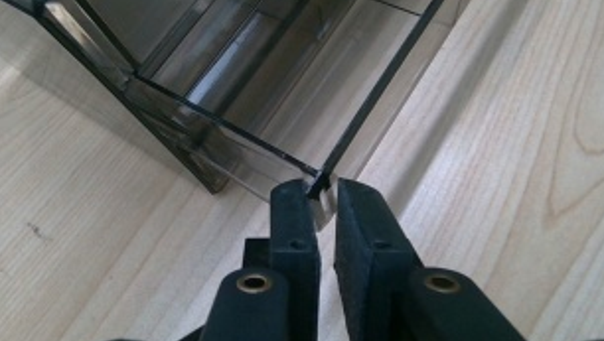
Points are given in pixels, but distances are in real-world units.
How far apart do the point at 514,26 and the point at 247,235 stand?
0.14m

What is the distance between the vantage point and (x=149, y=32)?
0.343 ft

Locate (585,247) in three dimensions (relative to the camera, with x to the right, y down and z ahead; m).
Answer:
(0.094, 0.026, 0.147)

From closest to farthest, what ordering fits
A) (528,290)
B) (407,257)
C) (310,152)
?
(407,257) → (528,290) → (310,152)

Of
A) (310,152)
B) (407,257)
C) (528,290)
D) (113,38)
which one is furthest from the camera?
(310,152)

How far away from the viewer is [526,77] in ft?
0.57

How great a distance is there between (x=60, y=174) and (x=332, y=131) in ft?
0.40

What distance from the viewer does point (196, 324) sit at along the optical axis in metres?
0.15

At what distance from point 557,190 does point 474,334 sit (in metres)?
0.12

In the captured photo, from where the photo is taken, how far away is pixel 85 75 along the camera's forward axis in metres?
0.10

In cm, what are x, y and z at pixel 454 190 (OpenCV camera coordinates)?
(5.6, 0.7, 16.0)

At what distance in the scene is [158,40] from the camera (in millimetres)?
108

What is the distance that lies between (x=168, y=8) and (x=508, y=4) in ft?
0.48

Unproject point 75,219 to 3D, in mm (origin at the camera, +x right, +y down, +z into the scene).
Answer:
(-96, 21, 174)

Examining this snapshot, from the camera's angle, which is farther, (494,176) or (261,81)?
(261,81)

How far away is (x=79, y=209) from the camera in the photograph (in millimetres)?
176

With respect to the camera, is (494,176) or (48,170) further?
(48,170)

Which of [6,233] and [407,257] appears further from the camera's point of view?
[6,233]

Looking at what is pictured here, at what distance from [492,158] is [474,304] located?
0.11 meters

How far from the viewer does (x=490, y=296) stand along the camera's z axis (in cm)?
14.5

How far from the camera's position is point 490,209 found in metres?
0.16

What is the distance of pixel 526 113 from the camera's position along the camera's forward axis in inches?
6.62

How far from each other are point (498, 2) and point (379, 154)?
0.09 metres
